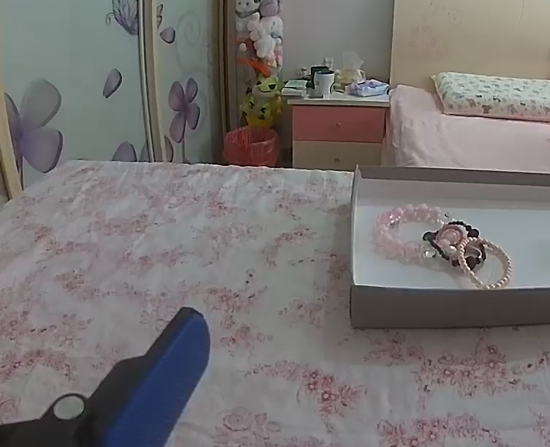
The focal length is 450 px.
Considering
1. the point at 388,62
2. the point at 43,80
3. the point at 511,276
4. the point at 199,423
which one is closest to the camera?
the point at 199,423

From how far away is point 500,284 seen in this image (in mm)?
310

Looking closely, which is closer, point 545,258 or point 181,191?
point 545,258

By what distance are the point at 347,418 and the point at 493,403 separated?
84 millimetres

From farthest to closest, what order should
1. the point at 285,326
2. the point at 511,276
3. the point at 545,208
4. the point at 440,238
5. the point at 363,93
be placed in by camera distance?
the point at 363,93 > the point at 545,208 > the point at 440,238 > the point at 511,276 > the point at 285,326

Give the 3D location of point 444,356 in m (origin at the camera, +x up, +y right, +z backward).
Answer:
(-0.085, 0.102, -0.259)

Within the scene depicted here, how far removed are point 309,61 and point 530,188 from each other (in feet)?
6.57

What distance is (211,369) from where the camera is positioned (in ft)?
0.88

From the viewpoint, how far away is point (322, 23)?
2145mm

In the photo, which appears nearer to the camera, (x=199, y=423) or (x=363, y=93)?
(x=199, y=423)

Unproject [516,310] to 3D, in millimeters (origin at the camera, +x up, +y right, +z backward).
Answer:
(-61, 156, -262)

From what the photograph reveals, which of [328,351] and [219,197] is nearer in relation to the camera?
[328,351]

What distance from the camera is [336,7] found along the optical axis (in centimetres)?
209.2

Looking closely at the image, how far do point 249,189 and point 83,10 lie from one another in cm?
99.1

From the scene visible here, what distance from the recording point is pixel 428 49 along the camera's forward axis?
202.3 cm

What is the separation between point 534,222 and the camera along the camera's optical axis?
1.279 feet

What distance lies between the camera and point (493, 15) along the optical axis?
6.157 ft

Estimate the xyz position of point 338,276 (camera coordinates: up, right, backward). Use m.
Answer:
(-0.041, 0.048, -0.345)

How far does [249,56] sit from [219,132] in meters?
0.46

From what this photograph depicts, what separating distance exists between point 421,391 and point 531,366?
7.4cm

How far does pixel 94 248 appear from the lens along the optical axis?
1.302 feet

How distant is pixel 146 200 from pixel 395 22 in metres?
1.94

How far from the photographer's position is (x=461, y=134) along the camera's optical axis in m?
1.55
